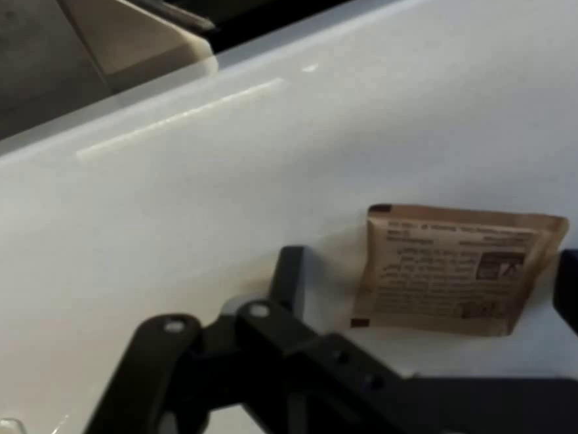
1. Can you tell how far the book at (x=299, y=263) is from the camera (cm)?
No book in this image.
